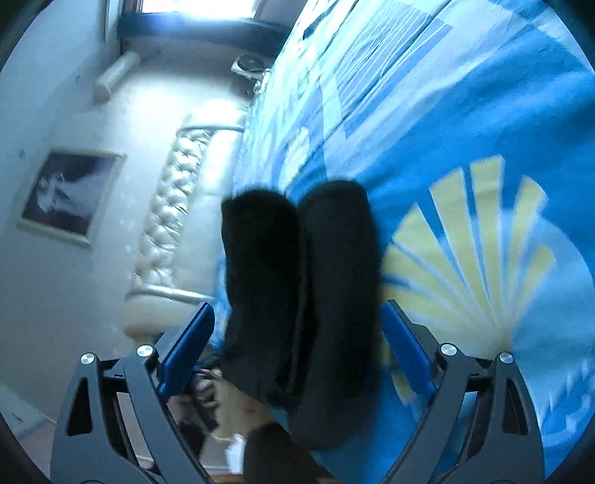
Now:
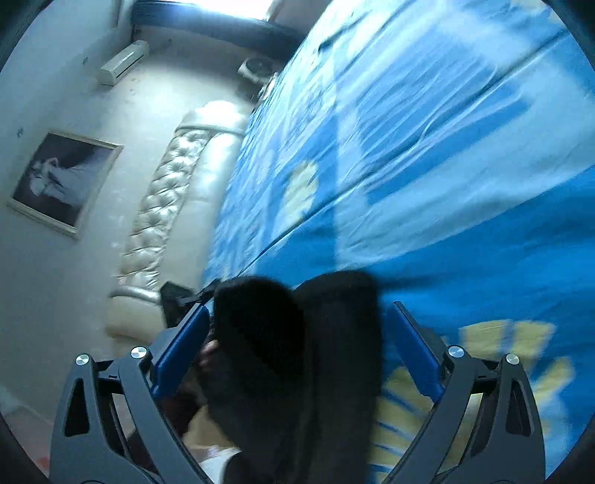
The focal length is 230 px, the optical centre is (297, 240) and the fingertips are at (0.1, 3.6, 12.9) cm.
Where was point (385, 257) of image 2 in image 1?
[364, 166]
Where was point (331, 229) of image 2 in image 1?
[323, 166]
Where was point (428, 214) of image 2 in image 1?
[390, 122]
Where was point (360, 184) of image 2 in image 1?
[341, 126]
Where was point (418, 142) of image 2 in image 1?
[379, 80]
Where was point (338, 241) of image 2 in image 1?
[329, 172]
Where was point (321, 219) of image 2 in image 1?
[315, 162]
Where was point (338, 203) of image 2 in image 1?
[326, 146]
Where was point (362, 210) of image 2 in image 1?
[343, 143]
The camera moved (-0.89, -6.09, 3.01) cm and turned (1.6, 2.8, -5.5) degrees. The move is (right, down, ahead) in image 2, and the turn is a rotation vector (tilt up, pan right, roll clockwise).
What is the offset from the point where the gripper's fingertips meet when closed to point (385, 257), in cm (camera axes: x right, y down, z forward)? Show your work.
Match in image 1: (364, 166)
Lens distortion: too large to triangulate
Depth ≈ 14.8 cm
Right of the camera ≈ 5.9 cm
Down from the camera ≈ 1.2 cm
Offset = (right, down, depth) − fingertips = (5.9, 1.2, 14.8) − (0.1, 3.6, 12.9) = (5.8, -2.4, 1.9) cm
Is that point where the fingertips would close? no
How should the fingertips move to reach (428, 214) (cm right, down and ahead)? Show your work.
Match in image 1: (390, 122)
Lens distortion: too large to triangulate
Depth ≈ 12.0 cm
Right of the camera ≈ 7.8 cm
Down from the camera ≈ -1.6 cm
Offset = (right, down, depth) − fingertips = (7.8, -1.6, 12.0) − (0.1, 3.6, 12.9) = (7.7, -5.2, -0.9) cm
Is that point where the fingertips would close? no
